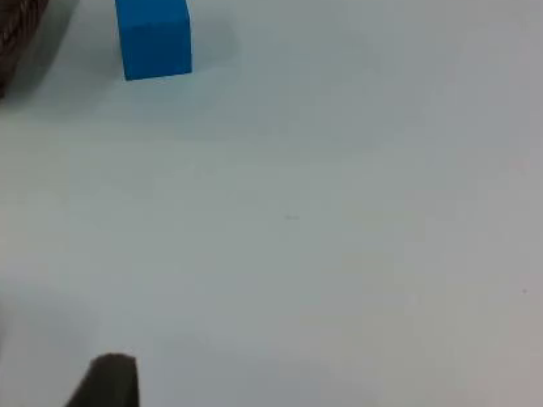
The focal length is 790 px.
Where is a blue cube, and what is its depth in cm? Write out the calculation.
Pixel: (152, 11)
Edge pixels: (119, 33), (189, 24)
Size in the image = sqrt((189 - 119)**2 + (33 - 24)**2) = 71 px
Real size ~ 4.9 cm
Distance = focal length * real size / size in the image = 790 * 4.9 / 71 = 54.5 cm
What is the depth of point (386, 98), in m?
0.56
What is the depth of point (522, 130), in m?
0.53
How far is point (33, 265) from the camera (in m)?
0.48
